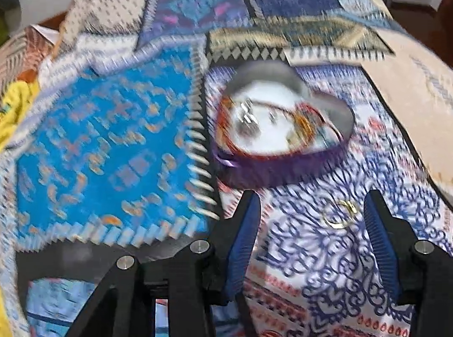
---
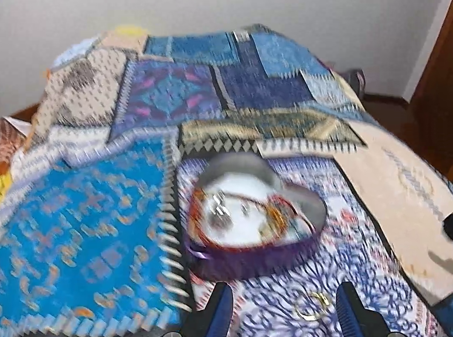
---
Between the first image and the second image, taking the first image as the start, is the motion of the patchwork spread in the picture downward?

yes

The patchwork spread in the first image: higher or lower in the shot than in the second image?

higher

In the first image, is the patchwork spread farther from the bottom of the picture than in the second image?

yes

